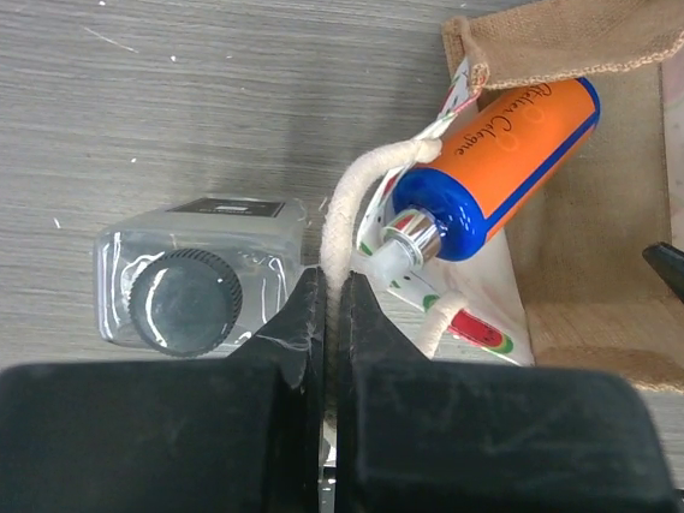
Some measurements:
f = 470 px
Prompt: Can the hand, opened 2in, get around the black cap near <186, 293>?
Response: Yep

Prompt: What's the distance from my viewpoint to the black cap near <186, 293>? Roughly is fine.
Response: 6in

